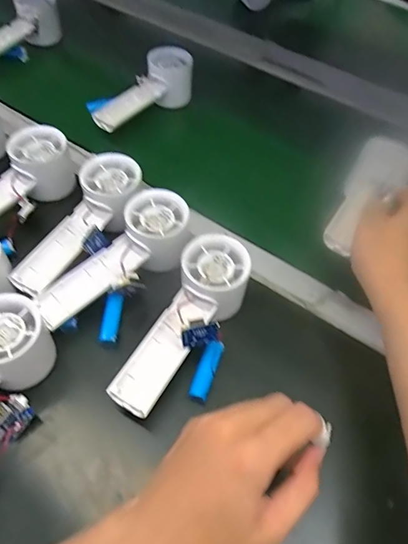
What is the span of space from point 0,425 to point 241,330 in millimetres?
220

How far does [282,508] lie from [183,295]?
0.573 feet

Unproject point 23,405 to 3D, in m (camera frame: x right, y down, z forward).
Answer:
(-0.134, 0.099, 0.314)

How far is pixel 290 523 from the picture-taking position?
0.235 metres

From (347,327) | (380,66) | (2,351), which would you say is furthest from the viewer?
(380,66)

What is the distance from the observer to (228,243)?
369 millimetres

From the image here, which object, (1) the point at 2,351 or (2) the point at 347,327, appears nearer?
(1) the point at 2,351

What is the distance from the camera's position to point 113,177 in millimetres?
421

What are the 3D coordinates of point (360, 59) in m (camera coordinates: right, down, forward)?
(0.366, -0.495, 0.987)

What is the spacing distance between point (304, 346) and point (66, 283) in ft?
0.741

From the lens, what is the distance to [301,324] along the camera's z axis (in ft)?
1.320

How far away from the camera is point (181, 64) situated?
0.557 metres

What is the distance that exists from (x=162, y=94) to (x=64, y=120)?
0.829 feet

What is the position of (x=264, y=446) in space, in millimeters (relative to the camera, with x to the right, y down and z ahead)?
(32, 93, 226)

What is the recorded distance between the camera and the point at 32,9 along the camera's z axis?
2.072ft

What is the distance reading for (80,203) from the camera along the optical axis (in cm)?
41.2

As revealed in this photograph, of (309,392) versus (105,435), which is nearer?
(105,435)

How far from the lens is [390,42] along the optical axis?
0.927 metres

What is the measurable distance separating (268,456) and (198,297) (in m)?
0.154

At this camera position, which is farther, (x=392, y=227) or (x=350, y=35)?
(x=350, y=35)

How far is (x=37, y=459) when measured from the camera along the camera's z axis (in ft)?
1.023

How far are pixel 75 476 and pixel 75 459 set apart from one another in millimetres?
12

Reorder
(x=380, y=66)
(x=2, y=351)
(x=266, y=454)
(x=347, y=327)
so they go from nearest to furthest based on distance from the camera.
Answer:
(x=266, y=454) → (x=2, y=351) → (x=347, y=327) → (x=380, y=66)
